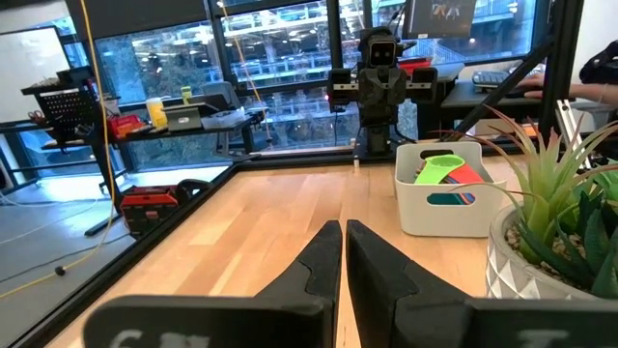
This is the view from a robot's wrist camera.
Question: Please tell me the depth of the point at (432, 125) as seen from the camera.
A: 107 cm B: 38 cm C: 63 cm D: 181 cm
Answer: A: 107 cm

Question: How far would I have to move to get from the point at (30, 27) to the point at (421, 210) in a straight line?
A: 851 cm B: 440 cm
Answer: B: 440 cm

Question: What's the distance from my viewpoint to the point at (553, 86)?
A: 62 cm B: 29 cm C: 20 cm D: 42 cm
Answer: A: 62 cm

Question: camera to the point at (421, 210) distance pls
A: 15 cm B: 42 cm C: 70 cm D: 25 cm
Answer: B: 42 cm

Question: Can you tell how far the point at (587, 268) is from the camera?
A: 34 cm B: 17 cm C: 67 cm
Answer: B: 17 cm

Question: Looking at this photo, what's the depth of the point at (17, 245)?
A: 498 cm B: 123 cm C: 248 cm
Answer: C: 248 cm

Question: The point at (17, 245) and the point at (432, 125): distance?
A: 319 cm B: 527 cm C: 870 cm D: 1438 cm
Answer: A: 319 cm

